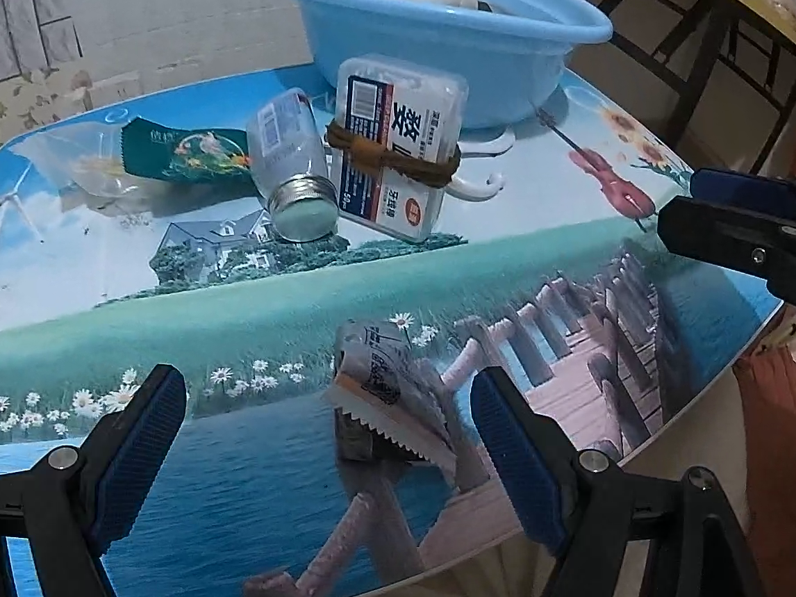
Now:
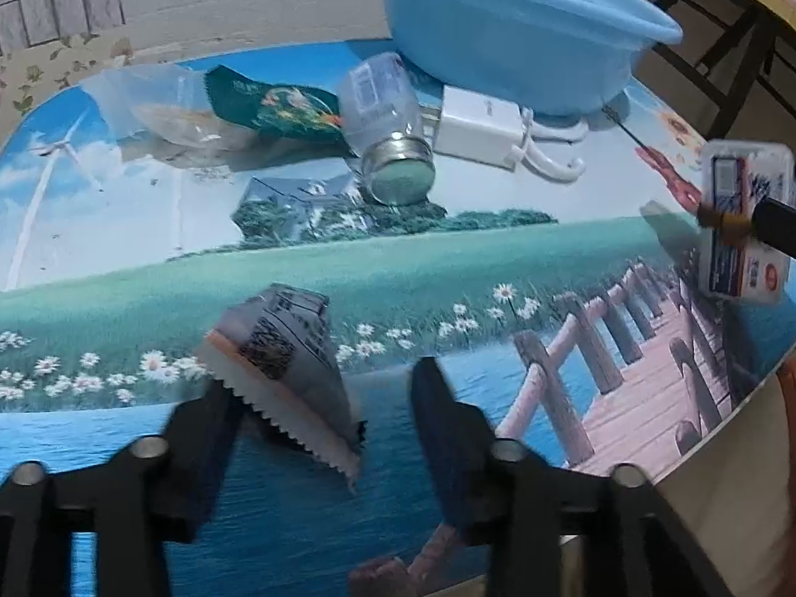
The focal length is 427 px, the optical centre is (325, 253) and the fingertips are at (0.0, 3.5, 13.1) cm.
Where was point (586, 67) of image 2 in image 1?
[507, 78]
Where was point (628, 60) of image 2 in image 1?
[561, 63]
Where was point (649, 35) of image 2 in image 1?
[570, 39]
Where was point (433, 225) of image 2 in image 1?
[335, 258]
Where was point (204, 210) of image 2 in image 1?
[127, 257]
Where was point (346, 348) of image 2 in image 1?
[242, 383]
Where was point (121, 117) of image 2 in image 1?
[53, 172]
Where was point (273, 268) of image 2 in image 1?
[181, 310]
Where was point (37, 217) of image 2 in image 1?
out of view
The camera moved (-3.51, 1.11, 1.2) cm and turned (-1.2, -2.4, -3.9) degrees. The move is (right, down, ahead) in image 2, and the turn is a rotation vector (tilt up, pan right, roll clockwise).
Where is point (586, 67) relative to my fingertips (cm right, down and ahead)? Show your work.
In image 1: (507, 78)
Lens distortion: too large to triangulate
Estimated depth: about 20.6 cm
Right of the camera: about 15.9 cm
Down from the camera: about -11.3 cm
From the fingertips = (right, down, depth) - fingertips = (15.9, -11.3, 20.6) - (0.0, 3.5, 13.1) = (15.9, -14.8, 7.5) cm
If I closed now, would that point be between the fingertips? no
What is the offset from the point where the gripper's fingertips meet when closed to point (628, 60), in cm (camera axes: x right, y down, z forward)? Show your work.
In image 1: (561, 63)
Lens distortion: too large to triangulate
Estimated depth: about 20.3 cm
Right of the camera: about 19.5 cm
Down from the camera: about -12.4 cm
From the fingertips = (right, down, depth) - fingertips = (19.5, -12.4, 20.3) - (0.0, 3.5, 13.1) = (19.5, -15.9, 7.2) cm
If I closed now, would that point be between the fingertips? no
